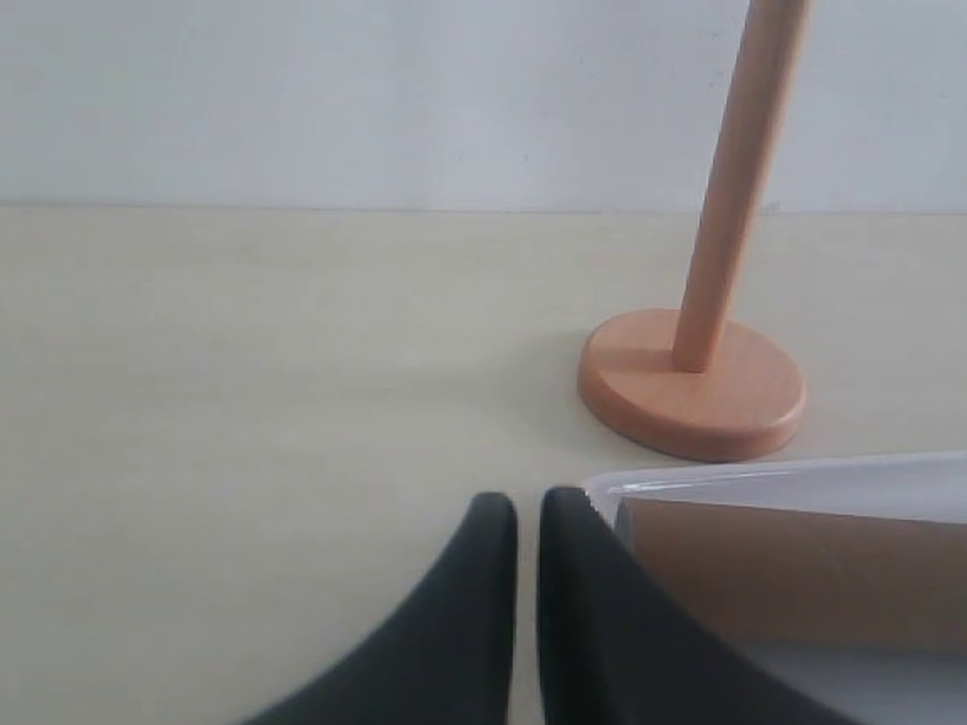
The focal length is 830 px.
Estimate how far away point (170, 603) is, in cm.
33.6
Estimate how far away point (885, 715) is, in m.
0.32
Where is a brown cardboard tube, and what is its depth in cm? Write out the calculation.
Position in the image: (764, 576)
Endpoints: (839, 644), (849, 517)
Apparent span = sqrt((849 - 839)^2 + (644 - 517)^2) = 127 px
True span: about 4.8 cm
Depth = focal length * true span / apparent span = 830 * 4.8 / 127 = 31.4 cm
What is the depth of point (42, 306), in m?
0.52
